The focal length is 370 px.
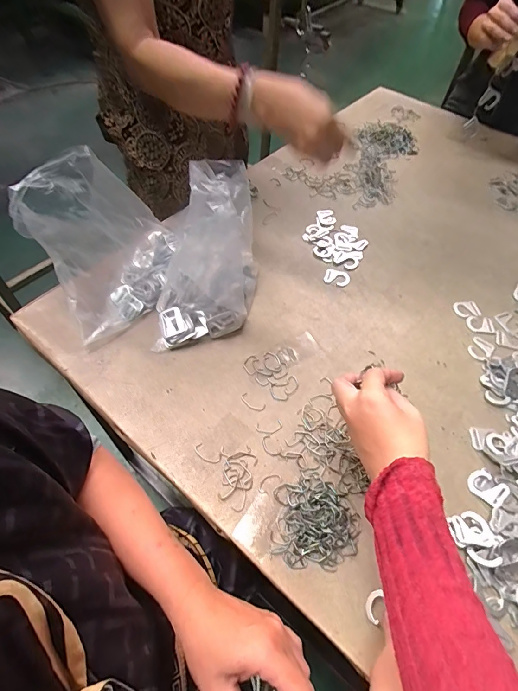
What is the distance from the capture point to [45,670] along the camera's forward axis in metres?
0.20

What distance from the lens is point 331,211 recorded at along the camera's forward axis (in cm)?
81.7

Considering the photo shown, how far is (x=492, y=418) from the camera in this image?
547 millimetres

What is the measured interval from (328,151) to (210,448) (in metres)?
0.44

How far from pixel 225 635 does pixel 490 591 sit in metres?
0.33

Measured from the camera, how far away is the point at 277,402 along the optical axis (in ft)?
1.77

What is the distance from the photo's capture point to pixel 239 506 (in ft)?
1.49

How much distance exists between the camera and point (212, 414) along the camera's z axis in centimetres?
52.3

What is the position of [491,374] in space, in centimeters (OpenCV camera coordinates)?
(35.8, 4.6, 59.0)

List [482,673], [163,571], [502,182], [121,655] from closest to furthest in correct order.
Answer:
1. [482,673]
2. [121,655]
3. [163,571]
4. [502,182]

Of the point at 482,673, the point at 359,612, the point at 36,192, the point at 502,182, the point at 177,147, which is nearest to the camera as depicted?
the point at 482,673

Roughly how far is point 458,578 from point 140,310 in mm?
540

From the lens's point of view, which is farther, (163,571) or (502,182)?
(502,182)

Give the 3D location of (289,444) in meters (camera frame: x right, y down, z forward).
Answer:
(0.041, 0.138, 0.504)

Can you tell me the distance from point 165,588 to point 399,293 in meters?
0.59

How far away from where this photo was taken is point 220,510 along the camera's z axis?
1.472 feet

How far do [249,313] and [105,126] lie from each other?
556 millimetres

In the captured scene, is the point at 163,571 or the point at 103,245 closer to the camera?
the point at 163,571

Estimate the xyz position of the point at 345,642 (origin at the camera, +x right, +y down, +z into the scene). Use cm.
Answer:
(9.1, 31.7, 38.2)

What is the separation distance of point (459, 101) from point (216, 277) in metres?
1.07

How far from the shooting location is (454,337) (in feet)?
2.09

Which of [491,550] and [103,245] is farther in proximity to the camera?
[103,245]

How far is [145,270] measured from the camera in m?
0.64
